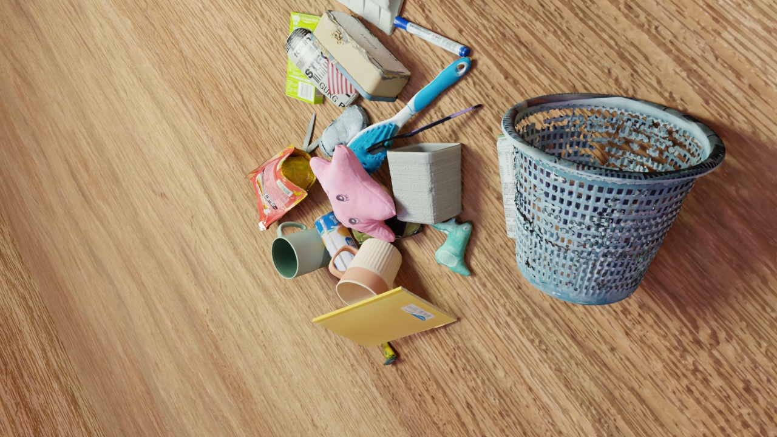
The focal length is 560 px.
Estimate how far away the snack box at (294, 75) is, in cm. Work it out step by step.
Opposite edges: (304, 13), (304, 101)
Physical size across the line of sight ≈ 16.6 cm
Apparent size = 101 − 13 = 88 px
Distance from the camera = focal length × physical size / apparent size = 560 × 16.6 / 88 = 105.6 cm
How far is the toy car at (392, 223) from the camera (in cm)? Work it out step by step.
Opposite edges: (352, 234), (422, 224)
Physical size across the line of sight ≈ 12.4 cm
Apparent size = √((422 − 352)² + (234 − 224)²) = 71 px
Distance from the camera = focal length × physical size / apparent size = 560 × 12.4 / 71 = 97.8 cm
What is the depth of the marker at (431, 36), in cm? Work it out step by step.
Opposite edges: (394, 19), (469, 54)
Physical size across the line of sight ≈ 12.7 cm
Apparent size = √((469 − 394)² + (54 − 19)²) = 83 px
Distance from the camera = focal length × physical size / apparent size = 560 × 12.7 / 83 = 85.7 cm
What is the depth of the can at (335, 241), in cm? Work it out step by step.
Opposite edges: (322, 215), (348, 267)
Physical size across the line of sight ≈ 11.1 cm
Apparent size = √((348 − 322)² + (267 − 215)²) = 58 px
Distance from the camera = focal length × physical size / apparent size = 560 × 11.1 / 58 = 107.2 cm
